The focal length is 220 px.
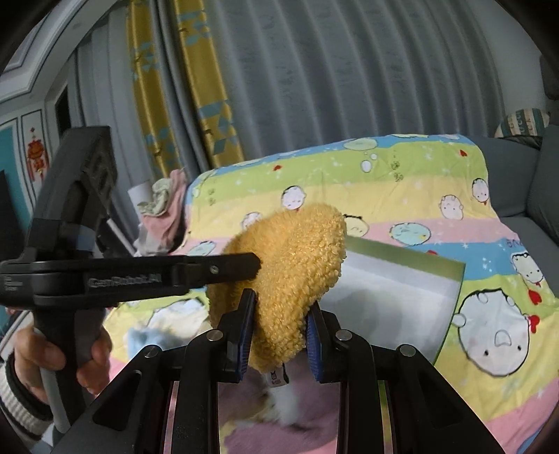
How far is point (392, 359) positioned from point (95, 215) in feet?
0.545

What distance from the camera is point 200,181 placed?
0.738 metres

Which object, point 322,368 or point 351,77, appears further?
point 351,77

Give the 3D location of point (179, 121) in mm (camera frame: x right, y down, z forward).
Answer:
(-526, -635, 945)

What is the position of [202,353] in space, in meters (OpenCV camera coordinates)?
(-0.026, 0.040, 0.064)

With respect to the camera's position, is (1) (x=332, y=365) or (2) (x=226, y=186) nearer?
(1) (x=332, y=365)

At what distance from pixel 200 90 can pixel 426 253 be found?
3.906ft

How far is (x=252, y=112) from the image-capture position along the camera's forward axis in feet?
2.982

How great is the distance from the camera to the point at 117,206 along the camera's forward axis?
53.86 inches

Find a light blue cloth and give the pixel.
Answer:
(164, 331)

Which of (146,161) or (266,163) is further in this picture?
(146,161)

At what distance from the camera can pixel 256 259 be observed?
141 millimetres

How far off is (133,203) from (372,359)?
136.6 centimetres

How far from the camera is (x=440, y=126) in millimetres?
733

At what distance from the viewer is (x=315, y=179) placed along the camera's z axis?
0.579 meters

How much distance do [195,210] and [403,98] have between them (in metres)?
1.033

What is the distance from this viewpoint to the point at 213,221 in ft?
2.275

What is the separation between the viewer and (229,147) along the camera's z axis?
1042 millimetres
